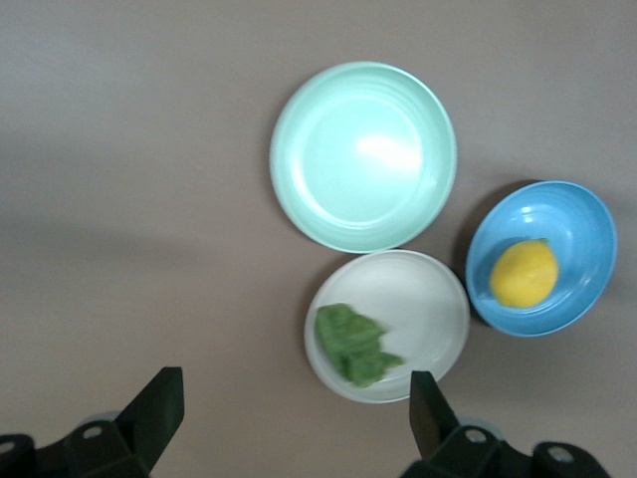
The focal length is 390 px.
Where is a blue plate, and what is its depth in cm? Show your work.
Position in the image: (558, 211)
Edge pixels: (482, 317), (599, 200)
Size in the image = sqrt((599 - 482)^2 + (317 - 200)^2) = 165 px
Physical size ≈ 18.9 cm
Depth = focal length * physical size / size in the image = 390 * 18.9 / 165 = 44.7 cm
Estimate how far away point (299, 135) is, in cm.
40.2
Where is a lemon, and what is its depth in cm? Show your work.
Position in the image: (523, 279)
Edge pixels: (492, 291), (556, 259)
Size in the image = sqrt((556 - 492)^2 + (291 - 259)^2) = 72 px
Physical size ≈ 7.7 cm
Depth = focal length * physical size / size in the image = 390 * 7.7 / 72 = 41.7 cm
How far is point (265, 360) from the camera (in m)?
0.47
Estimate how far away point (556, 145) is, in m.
0.46
